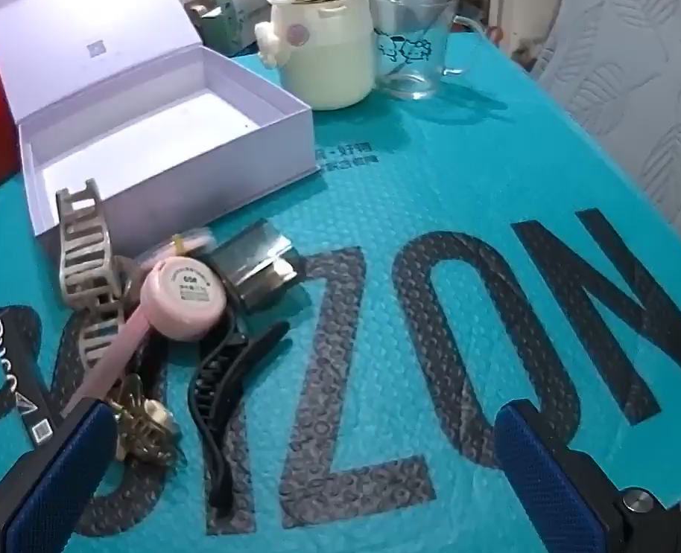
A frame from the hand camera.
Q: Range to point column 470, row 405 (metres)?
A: 0.231 metres
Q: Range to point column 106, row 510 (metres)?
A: 0.192 metres
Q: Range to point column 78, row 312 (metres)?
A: 0.280 metres
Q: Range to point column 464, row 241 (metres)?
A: 0.311 metres
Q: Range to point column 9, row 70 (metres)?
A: 0.359 metres
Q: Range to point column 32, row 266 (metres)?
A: 0.311 metres
